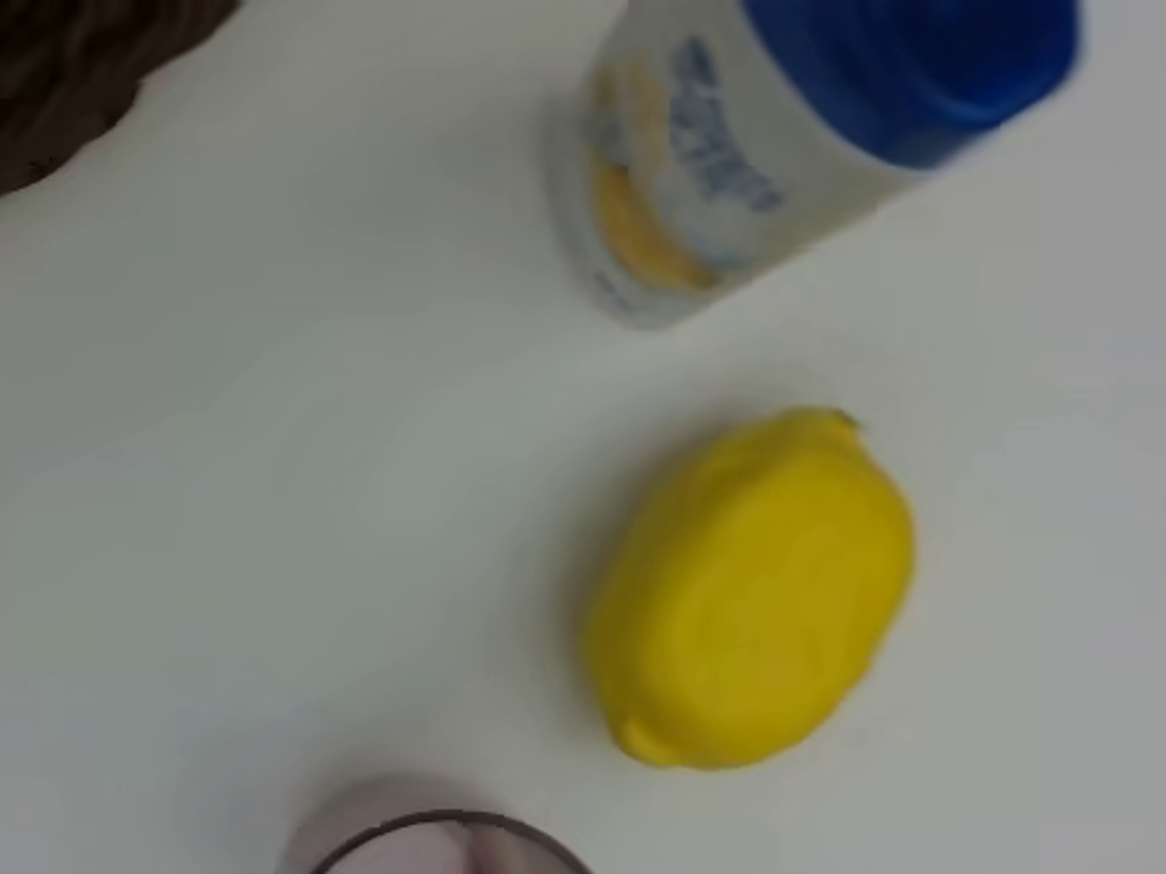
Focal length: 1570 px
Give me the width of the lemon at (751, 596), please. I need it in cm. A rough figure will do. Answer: 6 centimetres.
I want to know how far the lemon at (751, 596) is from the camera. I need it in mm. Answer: 326 millimetres.
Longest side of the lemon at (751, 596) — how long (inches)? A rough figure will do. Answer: 3 inches.
